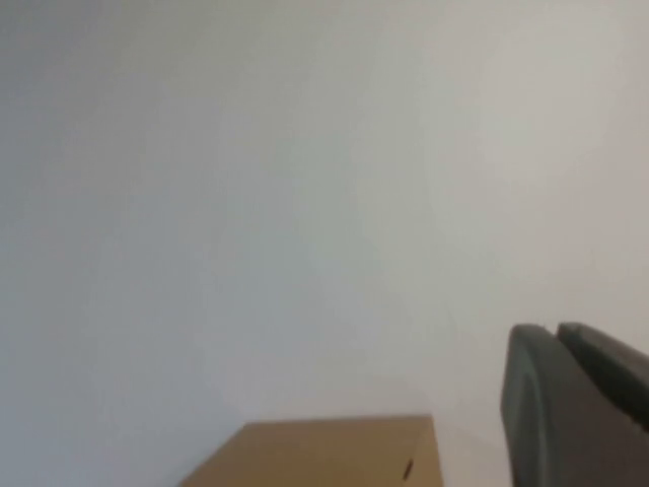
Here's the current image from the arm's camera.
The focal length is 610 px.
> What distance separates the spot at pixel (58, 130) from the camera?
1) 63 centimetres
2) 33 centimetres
1) 63 centimetres
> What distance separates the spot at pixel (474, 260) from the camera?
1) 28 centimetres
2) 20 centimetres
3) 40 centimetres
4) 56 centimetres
4) 56 centimetres
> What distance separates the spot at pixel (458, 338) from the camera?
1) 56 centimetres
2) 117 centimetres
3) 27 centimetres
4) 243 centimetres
1) 56 centimetres
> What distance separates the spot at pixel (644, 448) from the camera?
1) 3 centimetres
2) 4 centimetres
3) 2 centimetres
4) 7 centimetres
4) 7 centimetres
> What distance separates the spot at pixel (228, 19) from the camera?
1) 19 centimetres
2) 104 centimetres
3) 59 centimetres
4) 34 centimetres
3) 59 centimetres
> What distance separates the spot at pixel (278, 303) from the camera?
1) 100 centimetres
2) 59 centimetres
2) 59 centimetres
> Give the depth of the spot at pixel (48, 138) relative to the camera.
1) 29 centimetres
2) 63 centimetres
2) 63 centimetres
